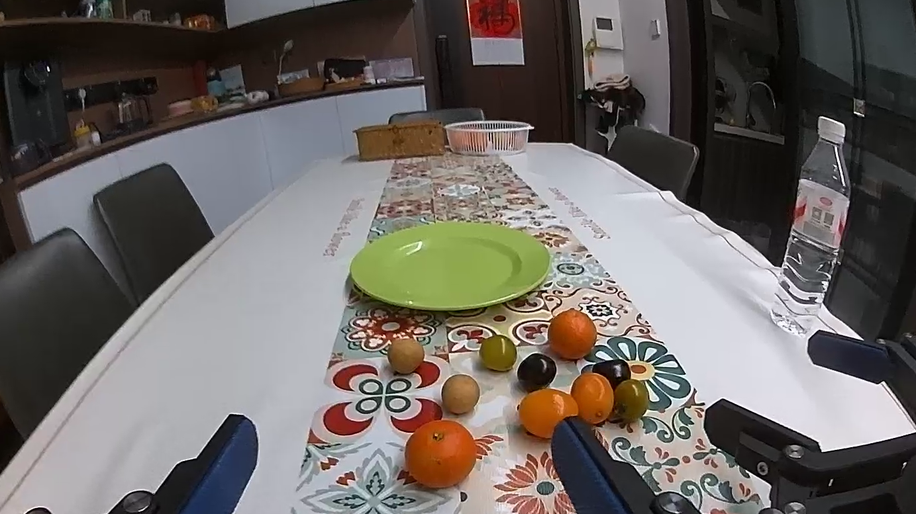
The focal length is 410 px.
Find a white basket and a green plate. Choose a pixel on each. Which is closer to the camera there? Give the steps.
White basket: pixel (469, 138), depth ~ 108.1 cm
Green plate: pixel (432, 266), depth ~ 46.3 cm
Depths: 46.3 < 108.1
Answer: green plate
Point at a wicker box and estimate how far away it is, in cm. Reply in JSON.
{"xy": [407, 138], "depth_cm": 110.7}
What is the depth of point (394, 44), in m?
1.960
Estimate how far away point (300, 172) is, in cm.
114.2
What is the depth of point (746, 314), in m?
0.320
